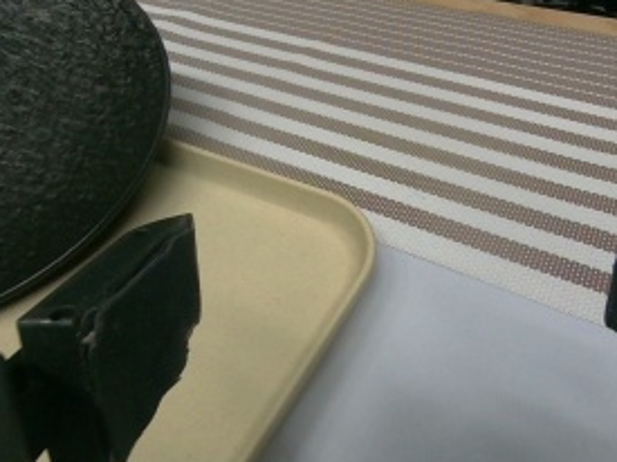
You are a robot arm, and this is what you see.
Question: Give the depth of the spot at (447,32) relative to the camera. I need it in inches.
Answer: About 13.1in from the camera.

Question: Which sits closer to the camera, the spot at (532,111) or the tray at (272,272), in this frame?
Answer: It's the tray at (272,272).

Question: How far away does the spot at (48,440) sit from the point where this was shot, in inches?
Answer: 2.6in from the camera.

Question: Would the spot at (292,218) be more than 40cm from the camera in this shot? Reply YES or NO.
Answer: NO

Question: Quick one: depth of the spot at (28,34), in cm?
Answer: 23.5cm or so.

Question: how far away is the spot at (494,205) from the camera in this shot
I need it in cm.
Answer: Maybe 20.7cm.

